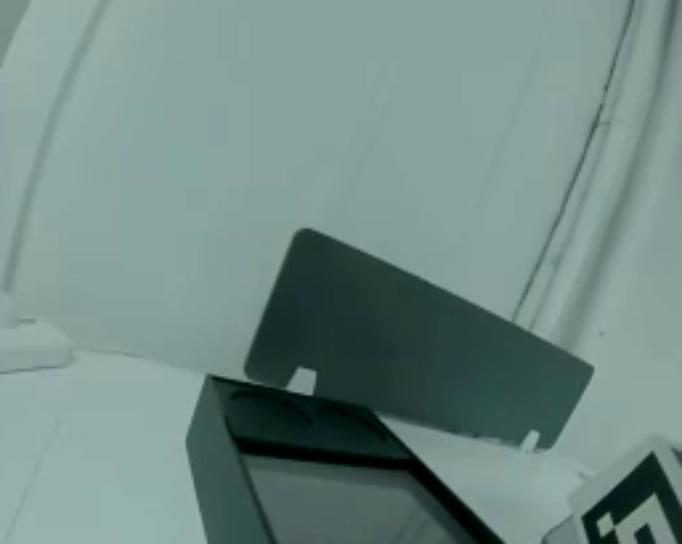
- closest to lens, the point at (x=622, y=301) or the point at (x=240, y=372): the point at (x=240, y=372)
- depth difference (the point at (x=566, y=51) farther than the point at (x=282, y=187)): 18.6 cm
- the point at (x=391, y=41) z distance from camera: 68.7 cm
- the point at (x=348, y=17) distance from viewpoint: 65.3 cm
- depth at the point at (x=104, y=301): 56.8 cm
